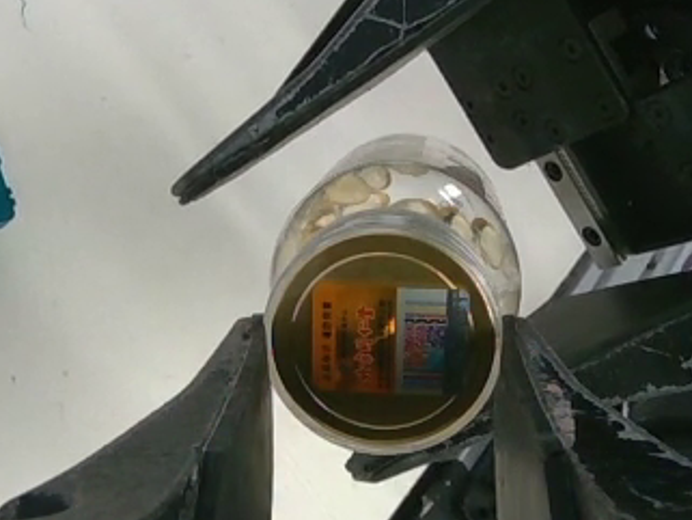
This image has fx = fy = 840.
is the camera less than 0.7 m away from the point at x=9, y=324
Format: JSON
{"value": true}
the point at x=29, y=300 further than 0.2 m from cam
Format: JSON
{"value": true}
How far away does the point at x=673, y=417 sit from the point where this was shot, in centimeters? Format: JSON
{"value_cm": 40.5}
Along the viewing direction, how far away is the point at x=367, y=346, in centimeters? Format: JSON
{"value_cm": 13.6}
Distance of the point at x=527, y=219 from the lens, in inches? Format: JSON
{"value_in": 22.9}
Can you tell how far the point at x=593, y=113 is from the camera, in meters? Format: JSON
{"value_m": 0.182}
